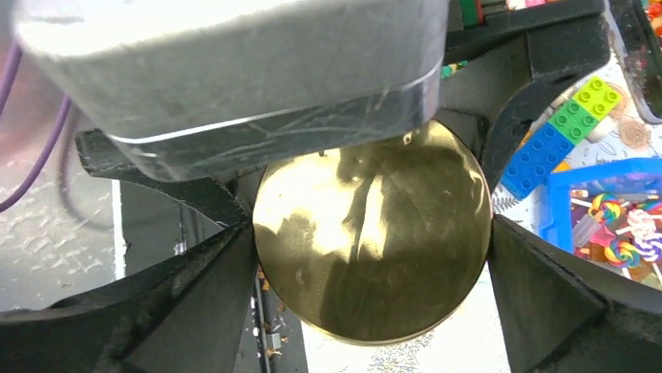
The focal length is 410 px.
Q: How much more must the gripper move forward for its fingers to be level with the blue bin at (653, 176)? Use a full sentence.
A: The approach-axis offset between the TCP and the blue bin at (653, 176) is 10.4cm.
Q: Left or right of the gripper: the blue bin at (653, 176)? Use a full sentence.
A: With respect to the fingers, the blue bin at (653, 176) is located on the right.
